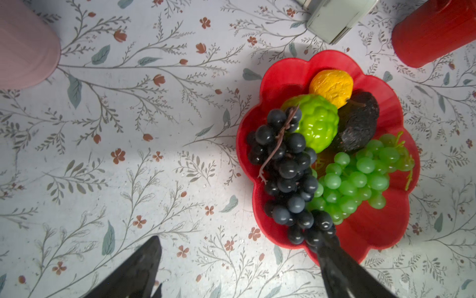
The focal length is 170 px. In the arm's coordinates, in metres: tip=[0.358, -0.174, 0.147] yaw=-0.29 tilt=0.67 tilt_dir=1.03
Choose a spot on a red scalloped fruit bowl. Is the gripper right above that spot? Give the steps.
Red scalloped fruit bowl: pixel (374, 229)
Spot straight below the gripper: (217, 209)
Offset right in the picture: about 0.205 m
Offset up in the picture: about -0.025 m
Picture right, in the arm's axes = (cos(yaw), sin(yaw)) = (cos(-0.29), sin(-0.29)) = (0.958, -0.286)
Picture up, in the arm's axes = (-sin(yaw), cos(yaw)) = (0.286, 0.958)
Move = offset right * picture right + offset up * picture up = 0.205 * (0.958, -0.286) + (-0.025) * (0.286, 0.958) = (0.189, -0.083) m
New position = tip + move = (0.358, -0.174) + (0.189, -0.083) = (0.547, -0.257) m
Length of the move = sqrt(0.189^2 + (-0.083)^2) = 0.206 m
Lined up (within 0.02 m)? 0.206 >= 0.02, so no
